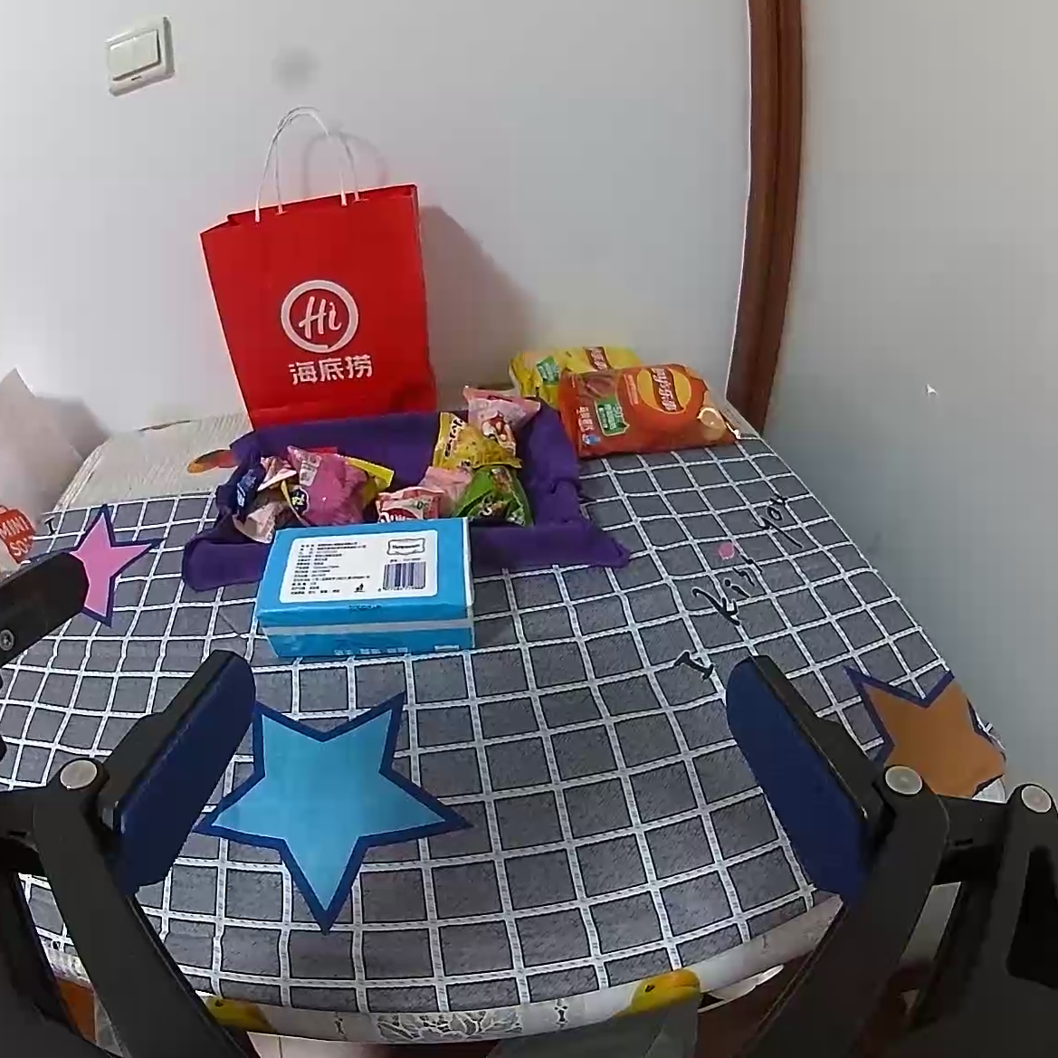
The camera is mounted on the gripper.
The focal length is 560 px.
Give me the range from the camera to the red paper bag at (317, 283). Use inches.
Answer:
20.7
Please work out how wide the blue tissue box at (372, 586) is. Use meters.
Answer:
0.099
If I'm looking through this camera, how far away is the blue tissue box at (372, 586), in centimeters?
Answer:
38.0
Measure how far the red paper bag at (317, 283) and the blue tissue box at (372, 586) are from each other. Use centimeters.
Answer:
33.2
